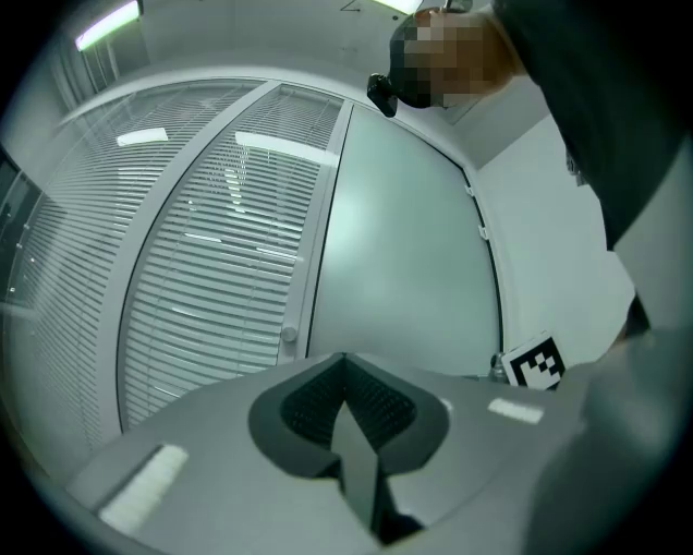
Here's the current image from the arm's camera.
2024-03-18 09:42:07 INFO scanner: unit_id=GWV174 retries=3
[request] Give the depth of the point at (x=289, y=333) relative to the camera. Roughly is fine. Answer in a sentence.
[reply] I'd estimate 0.32 m.
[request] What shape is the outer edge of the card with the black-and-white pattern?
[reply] It is roughly square.
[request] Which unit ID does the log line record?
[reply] GWV174
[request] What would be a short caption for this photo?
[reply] Gripper camera view of an office
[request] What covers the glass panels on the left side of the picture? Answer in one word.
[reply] Blinds
